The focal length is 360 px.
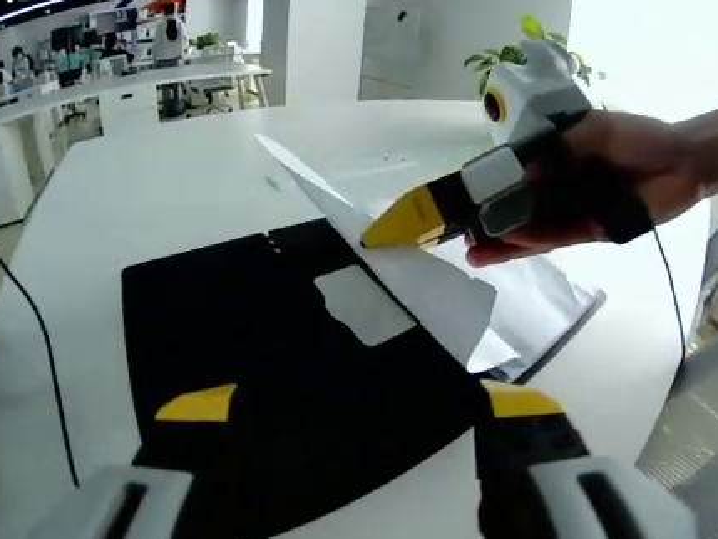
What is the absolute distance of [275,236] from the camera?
0.428m

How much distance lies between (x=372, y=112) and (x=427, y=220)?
963 mm

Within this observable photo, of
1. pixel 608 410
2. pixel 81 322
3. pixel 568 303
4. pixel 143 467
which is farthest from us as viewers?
pixel 568 303

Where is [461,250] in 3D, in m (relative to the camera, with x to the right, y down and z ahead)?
(0.122, -0.022, 0.412)

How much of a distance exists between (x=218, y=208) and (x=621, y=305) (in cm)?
56.6

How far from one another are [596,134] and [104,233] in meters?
0.552

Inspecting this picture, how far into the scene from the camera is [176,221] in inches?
17.26

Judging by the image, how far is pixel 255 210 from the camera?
1.572 feet

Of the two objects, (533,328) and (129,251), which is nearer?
(533,328)

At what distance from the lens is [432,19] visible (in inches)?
100.95

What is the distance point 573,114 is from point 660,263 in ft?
1.526

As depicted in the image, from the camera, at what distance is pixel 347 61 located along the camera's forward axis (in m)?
2.746

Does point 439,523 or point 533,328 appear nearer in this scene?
point 439,523

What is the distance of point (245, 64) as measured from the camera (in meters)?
2.494

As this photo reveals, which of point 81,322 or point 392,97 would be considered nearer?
point 81,322

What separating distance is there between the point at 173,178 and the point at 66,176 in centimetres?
30.2

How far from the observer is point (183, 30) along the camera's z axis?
10.877 ft

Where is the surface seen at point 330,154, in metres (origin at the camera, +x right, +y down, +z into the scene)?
(-0.057, -0.229, 0.680)

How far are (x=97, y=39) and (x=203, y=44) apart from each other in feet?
5.571

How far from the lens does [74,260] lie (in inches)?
13.69

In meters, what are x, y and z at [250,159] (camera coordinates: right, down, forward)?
(-0.211, -0.208, 0.636)

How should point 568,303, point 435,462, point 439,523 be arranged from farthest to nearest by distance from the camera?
1. point 568,303
2. point 435,462
3. point 439,523

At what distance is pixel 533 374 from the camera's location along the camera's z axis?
11.02 inches
